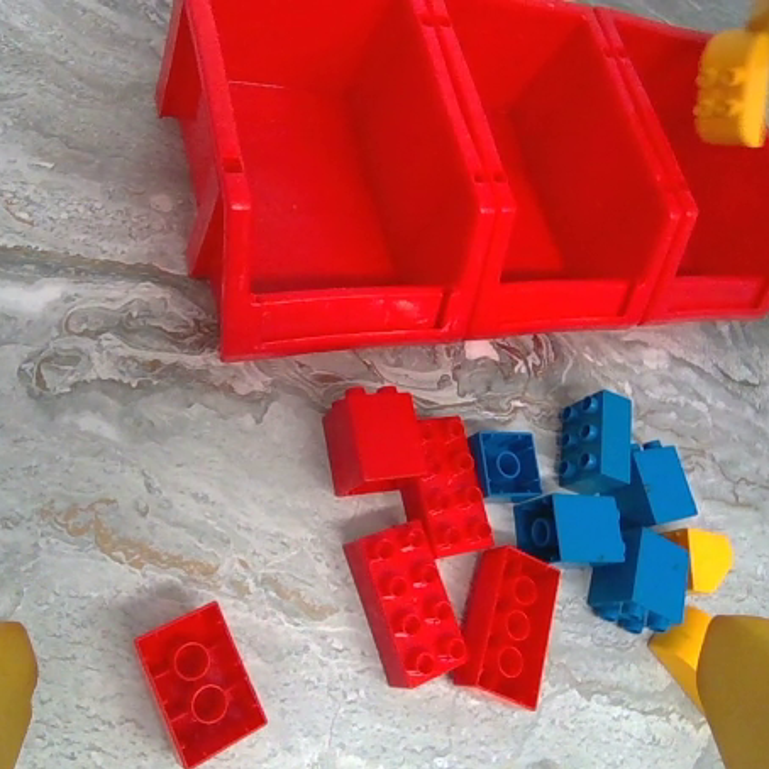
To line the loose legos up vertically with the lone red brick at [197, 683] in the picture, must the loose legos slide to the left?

yes

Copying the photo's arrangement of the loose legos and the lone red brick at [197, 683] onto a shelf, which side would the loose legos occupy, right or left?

right

